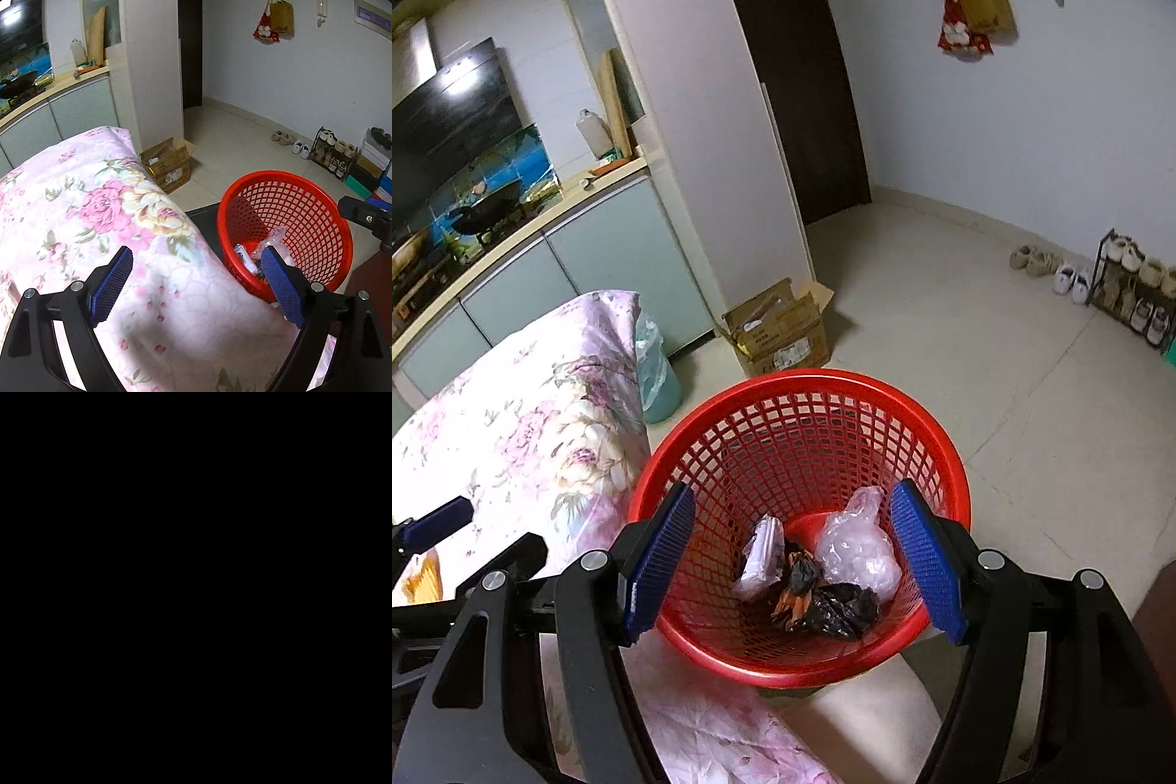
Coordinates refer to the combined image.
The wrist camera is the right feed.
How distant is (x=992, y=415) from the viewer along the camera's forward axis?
36.04 inches

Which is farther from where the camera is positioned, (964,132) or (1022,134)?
(964,132)

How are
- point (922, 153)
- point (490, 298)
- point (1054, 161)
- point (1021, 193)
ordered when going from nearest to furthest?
1. point (490, 298)
2. point (1054, 161)
3. point (1021, 193)
4. point (922, 153)

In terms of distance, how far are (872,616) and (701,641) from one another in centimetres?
12.5

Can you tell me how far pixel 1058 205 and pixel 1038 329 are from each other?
67.2 centimetres

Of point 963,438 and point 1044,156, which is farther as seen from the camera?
point 1044,156

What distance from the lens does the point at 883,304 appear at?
1.355m

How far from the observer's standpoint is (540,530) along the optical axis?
7.82 inches

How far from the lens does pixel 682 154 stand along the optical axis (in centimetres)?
76.7

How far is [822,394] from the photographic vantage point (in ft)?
0.873

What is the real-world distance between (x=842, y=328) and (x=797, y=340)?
288 mm

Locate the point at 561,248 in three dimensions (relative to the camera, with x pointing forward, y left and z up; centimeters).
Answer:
(94.2, 69.3, 44.8)

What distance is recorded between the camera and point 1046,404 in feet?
2.902

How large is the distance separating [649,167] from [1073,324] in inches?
60.58

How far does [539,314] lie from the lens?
3.310 feet

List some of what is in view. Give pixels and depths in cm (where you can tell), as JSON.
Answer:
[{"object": "black crumpled bag", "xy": [838, 612], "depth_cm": 22.1}, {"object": "brown cardboard box", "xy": [782, 338], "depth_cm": 106.5}, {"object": "red mesh basket", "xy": [942, 459]}, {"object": "pale green bin", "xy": [657, 373], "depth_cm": 111.0}, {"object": "clear crumpled plastic bag", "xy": [860, 552]}, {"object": "small white packet", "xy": [763, 554], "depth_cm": 27.5}]

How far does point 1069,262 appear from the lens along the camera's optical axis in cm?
118.1

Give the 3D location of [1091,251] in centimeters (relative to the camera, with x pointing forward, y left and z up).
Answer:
(111.7, -133.3, 62.4)
